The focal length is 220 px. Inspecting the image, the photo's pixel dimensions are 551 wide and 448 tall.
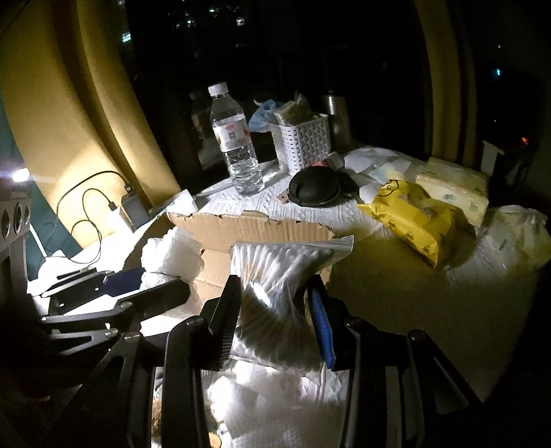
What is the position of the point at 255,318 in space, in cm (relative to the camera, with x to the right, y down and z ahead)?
(-1.1, 5.2, 11.3)

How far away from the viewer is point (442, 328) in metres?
0.16

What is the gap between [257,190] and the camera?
433 millimetres

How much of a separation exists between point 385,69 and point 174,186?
758mm

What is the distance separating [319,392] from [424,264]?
0.647 feet

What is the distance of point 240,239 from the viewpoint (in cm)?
28.4

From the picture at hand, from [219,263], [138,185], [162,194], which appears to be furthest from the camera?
[162,194]

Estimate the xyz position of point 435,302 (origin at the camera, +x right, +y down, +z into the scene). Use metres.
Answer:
(0.182, 0.090, 0.189)

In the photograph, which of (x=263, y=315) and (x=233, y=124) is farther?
(x=233, y=124)

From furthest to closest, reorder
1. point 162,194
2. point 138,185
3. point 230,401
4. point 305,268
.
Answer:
1. point 162,194
2. point 138,185
3. point 230,401
4. point 305,268

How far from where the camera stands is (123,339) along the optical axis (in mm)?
62

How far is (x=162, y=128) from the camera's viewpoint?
0.40 meters

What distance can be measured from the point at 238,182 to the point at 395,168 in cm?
29.3

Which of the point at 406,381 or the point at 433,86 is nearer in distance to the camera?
the point at 406,381

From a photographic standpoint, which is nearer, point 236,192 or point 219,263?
point 219,263

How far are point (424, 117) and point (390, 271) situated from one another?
2.016 ft

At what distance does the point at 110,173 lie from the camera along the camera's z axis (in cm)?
33.1

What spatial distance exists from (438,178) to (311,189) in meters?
0.20

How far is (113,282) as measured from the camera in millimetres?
130

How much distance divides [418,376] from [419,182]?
0.973ft

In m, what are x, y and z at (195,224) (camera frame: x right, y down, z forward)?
(-0.115, 0.001, 0.301)

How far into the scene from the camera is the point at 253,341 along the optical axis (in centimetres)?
10.6

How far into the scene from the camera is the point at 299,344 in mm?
106
